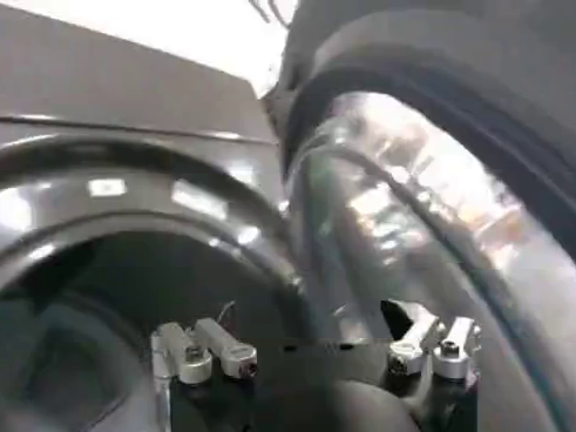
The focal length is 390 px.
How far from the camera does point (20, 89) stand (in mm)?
366

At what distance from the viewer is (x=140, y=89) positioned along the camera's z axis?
483mm

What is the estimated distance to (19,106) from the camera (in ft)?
1.174

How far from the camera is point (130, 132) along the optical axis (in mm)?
448

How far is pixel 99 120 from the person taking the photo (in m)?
0.418

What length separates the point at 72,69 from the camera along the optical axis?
420mm
